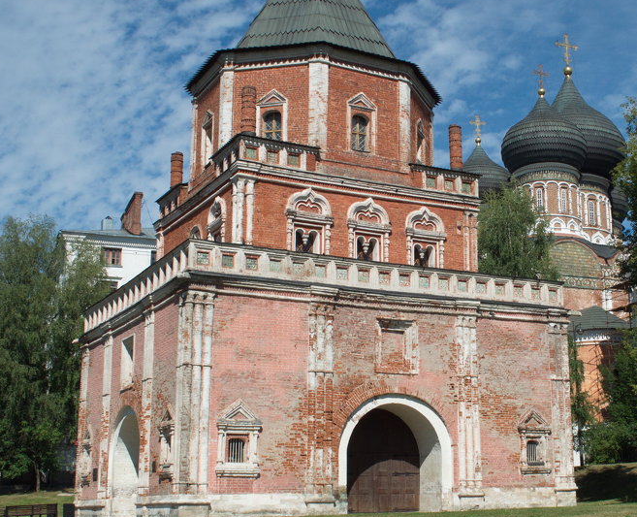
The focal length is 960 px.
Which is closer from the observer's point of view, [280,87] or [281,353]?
[281,353]

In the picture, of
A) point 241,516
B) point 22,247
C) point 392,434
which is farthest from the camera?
point 22,247

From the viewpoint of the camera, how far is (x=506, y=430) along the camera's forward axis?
2582cm

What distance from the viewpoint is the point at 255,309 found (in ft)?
77.5

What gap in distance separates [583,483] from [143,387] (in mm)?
15982

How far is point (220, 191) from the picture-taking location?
27.4m

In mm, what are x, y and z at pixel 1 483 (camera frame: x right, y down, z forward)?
(-15479, 10994, 47181)

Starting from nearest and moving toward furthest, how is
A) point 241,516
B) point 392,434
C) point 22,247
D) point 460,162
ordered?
point 241,516 → point 392,434 → point 460,162 → point 22,247

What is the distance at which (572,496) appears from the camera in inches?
1030

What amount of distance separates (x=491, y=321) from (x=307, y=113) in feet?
26.4

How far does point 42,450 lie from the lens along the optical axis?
40.0 m

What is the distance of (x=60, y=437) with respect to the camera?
1544 inches

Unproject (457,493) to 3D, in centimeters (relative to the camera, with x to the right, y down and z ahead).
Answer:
(365, 618, 2498)

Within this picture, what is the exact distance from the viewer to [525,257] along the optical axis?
38.6 meters

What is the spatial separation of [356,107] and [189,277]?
862cm

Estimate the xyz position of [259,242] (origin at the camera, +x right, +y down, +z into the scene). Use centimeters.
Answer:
(-161, -45, 2612)

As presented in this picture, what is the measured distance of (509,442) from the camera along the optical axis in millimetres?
25794

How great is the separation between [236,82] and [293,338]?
29.4 feet

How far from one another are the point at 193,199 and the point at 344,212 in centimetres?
491

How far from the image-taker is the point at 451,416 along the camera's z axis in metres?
25.4

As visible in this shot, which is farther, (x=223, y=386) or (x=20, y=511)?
(x=20, y=511)

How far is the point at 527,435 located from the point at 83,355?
14887 millimetres

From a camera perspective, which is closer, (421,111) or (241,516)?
(241,516)
